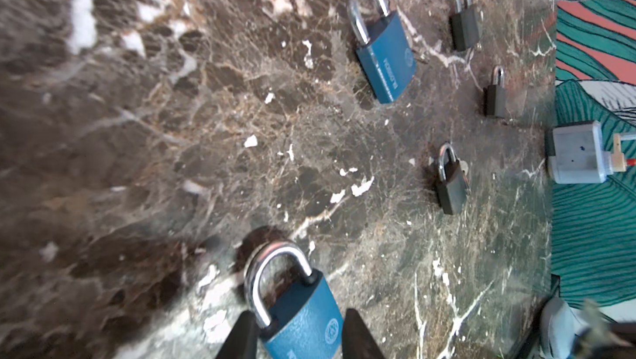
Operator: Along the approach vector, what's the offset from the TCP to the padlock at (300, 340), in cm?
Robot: 1.8
